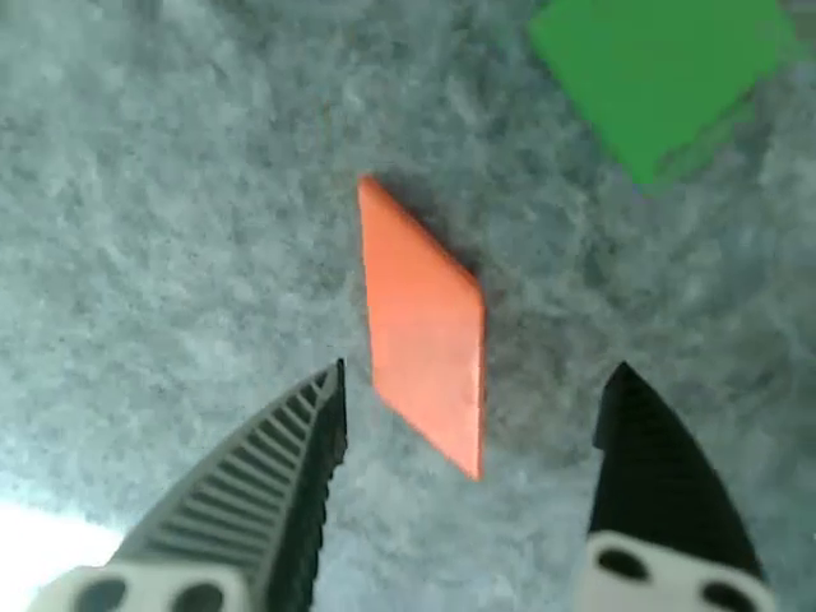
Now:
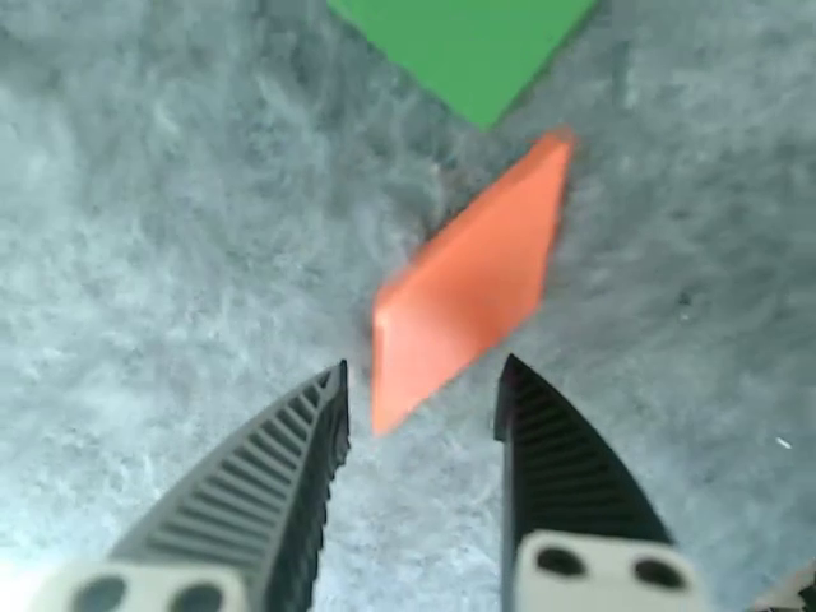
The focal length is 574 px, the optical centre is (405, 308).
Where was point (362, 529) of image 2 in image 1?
[385, 505]
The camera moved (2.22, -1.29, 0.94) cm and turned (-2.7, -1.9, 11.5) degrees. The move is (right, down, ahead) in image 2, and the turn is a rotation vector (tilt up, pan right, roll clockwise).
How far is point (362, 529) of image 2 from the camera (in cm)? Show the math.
In image 1: (385, 505)
Lens distortion: small
Corrected for the turn = (385, 505) rotated by (2.7, 1.9, -11.5) degrees = (440, 474)
Disparity in x = 440 - 362 = 78 px
Pixels from centre = 440 - 405 = 35 px
Depth = (focal length * move right - pixels from centre * move ahead) / disparity = (574 * 2.22 - 35 * 0.94) / 78 = (1274.28 - 32.9) / 78 = 1241.38 / 78 = 15.9 cm
